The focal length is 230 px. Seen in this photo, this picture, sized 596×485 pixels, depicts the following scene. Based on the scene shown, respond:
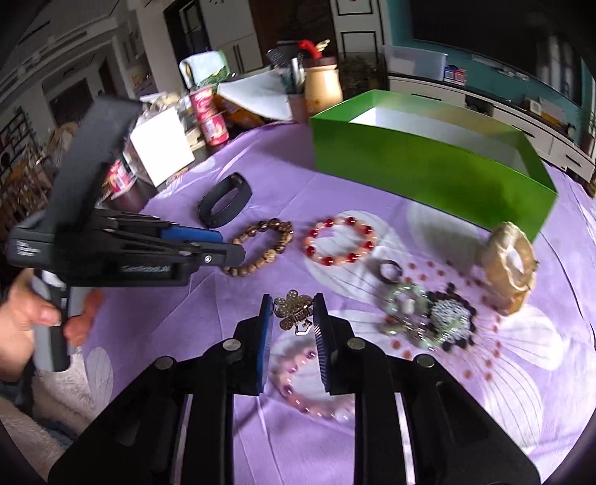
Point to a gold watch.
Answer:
[510,261]

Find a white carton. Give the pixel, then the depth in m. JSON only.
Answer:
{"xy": [162, 145], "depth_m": 0.333}

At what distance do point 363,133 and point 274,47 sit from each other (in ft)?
9.09

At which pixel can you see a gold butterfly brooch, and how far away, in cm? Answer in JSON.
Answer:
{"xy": [294, 312], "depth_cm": 11.4}

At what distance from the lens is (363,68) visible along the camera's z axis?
1408 mm

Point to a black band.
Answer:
[223, 201]

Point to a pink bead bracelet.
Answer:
[309,388]

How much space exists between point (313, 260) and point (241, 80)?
498 mm

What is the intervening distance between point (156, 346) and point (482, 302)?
26.4 cm

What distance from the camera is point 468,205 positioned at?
6.84 inches

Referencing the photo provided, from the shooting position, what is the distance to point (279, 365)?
132 mm

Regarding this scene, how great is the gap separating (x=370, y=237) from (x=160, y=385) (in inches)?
7.14

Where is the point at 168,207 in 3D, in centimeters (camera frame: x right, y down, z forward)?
(-17.9, -5.0, 28.8)

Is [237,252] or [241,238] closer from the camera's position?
[237,252]

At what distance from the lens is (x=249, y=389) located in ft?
0.20

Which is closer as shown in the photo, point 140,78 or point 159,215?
point 159,215

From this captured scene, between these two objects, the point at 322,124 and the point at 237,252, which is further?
the point at 322,124

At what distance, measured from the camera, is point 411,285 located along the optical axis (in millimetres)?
153

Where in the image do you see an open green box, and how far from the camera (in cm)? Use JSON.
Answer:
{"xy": [428, 175], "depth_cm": 18.6}

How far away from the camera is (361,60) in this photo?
140.0 centimetres

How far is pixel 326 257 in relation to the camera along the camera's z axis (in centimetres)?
18.3

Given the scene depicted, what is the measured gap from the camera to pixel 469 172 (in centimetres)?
15.3

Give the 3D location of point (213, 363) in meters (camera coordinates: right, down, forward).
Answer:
(-0.026, 0.038, 0.062)
